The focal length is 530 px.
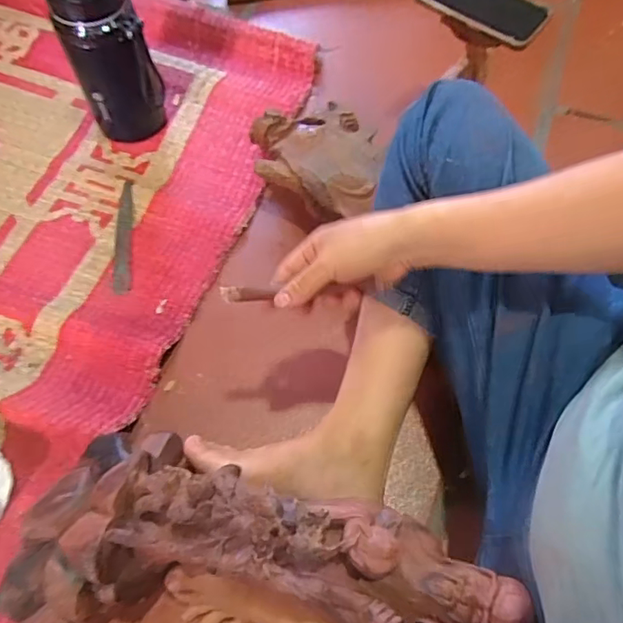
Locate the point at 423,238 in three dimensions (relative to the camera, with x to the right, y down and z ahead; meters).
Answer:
(0.086, -0.055, 0.403)

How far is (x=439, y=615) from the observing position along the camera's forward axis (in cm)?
34.4

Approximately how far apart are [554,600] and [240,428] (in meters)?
0.37

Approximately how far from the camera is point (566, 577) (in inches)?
10.69

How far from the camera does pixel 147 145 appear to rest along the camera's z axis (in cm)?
77.2

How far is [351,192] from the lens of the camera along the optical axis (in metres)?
0.63

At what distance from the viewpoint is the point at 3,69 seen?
0.84m

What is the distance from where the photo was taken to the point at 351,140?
0.67 meters

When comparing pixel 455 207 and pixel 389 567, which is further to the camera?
pixel 455 207

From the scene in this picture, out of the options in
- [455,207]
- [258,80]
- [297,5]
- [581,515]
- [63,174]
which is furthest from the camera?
[297,5]

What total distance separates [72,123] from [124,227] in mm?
207

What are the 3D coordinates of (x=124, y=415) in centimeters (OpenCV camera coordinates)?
(-20.3, 11.4, 57.9)

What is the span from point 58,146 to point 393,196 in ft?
1.74

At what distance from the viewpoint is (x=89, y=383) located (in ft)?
1.98

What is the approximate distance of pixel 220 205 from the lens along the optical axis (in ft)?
2.38

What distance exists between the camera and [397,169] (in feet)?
1.63

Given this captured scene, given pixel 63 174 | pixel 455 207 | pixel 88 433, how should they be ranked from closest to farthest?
1. pixel 455 207
2. pixel 88 433
3. pixel 63 174

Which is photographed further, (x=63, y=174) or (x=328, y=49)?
(x=328, y=49)

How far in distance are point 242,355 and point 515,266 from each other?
344 mm

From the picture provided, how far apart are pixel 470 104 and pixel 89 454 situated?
18.82 inches

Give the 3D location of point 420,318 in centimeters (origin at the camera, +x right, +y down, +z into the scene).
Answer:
(10.0, 0.7, 48.2)

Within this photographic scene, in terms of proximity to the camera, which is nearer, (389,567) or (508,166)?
(389,567)

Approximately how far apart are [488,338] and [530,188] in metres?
0.12
